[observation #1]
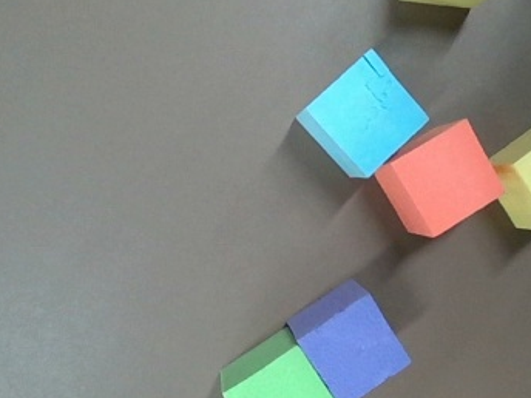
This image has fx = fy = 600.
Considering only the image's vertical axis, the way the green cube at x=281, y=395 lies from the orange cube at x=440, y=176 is down.
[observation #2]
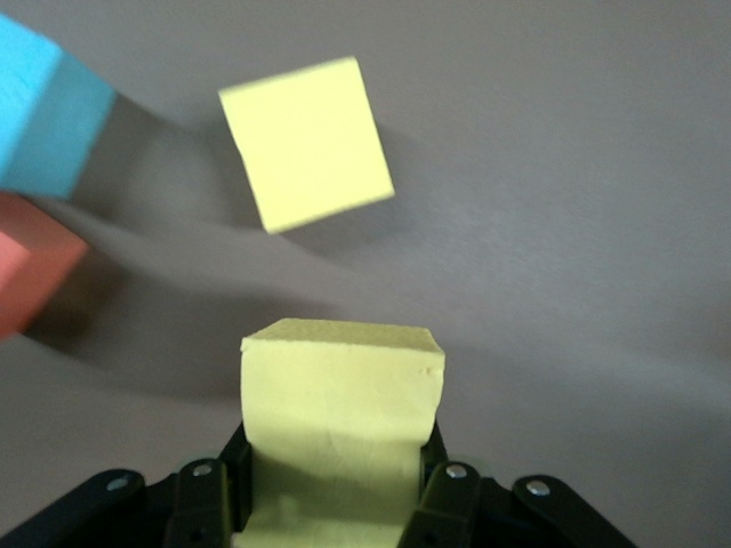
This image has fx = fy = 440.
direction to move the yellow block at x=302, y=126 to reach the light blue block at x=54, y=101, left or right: left
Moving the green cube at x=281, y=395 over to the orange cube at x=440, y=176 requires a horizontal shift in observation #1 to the right.
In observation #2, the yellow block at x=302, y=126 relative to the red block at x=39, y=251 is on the right.
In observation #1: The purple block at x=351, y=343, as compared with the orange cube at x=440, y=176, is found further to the left in the image.
